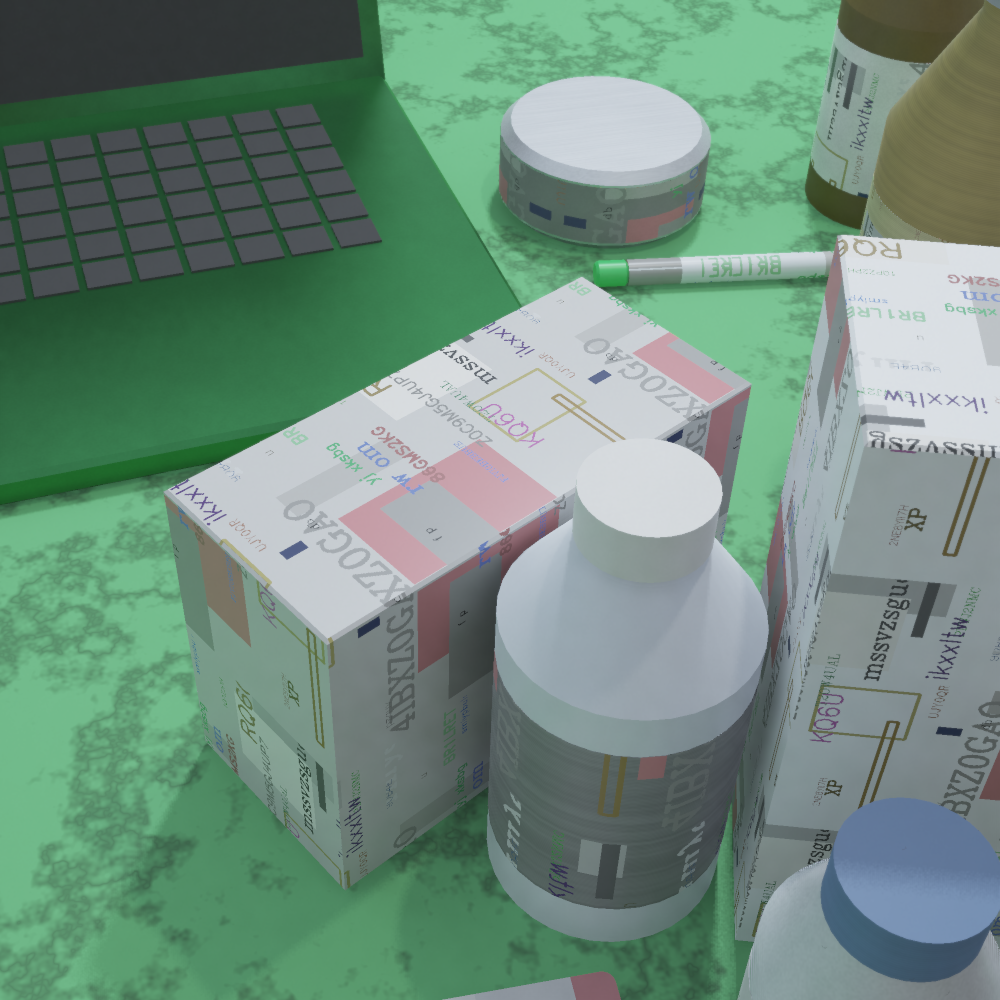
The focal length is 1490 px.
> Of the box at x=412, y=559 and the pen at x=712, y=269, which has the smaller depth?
Pretty sure it's the box.
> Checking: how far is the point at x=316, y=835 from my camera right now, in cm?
Maybe 37.3 centimeters.
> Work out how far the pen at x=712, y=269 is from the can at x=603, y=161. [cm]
Best guess: 6.0 centimeters.
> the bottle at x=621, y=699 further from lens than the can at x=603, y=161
no
